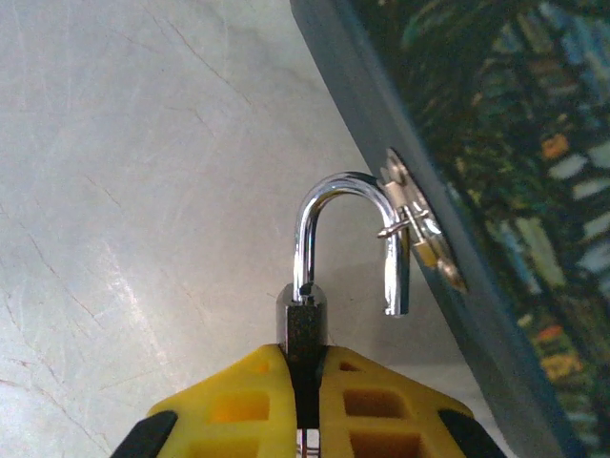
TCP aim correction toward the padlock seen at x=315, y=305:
Right by 0.2 cm; up by 1.8 cm.
